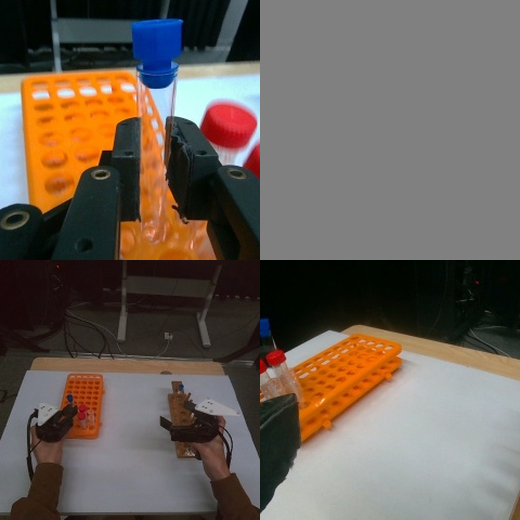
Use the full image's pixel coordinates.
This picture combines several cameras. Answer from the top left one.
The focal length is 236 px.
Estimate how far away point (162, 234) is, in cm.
10.9
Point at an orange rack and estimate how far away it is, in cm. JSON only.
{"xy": [65, 125], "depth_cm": 19.4}
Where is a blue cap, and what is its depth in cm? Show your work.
Location: (157, 51)
Edge pixels: (157, 19), (157, 88)
Apparent span = 88 - 19 = 69 px
Actual span ≈ 1.8 cm
Distance = focal length × actual span / apparent span = 236 × 1.8 / 69 = 6.2 cm
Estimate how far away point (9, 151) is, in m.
0.228
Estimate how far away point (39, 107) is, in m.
0.212
